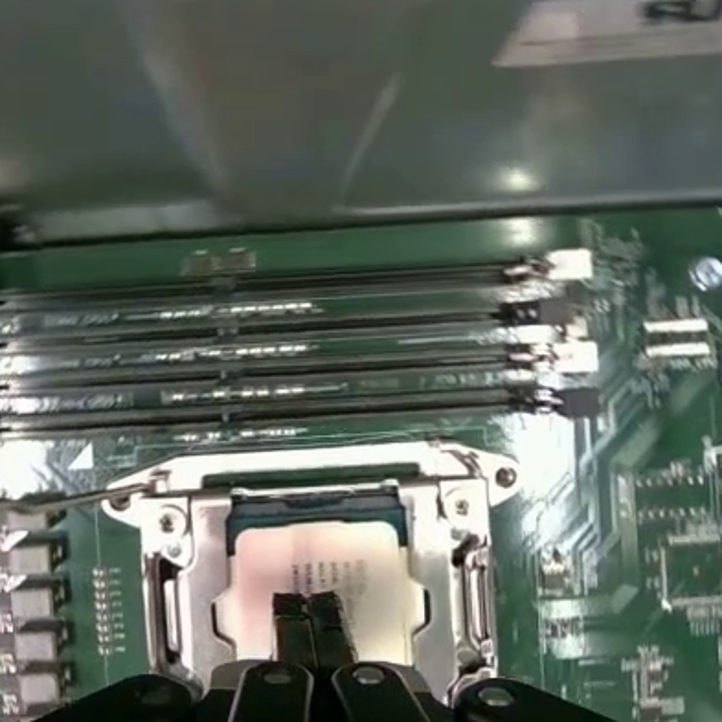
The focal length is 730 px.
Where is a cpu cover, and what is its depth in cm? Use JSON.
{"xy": [195, 531], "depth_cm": 17.1}
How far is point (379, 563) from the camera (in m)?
0.17
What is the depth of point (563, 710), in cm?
10.0
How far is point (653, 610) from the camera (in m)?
0.18
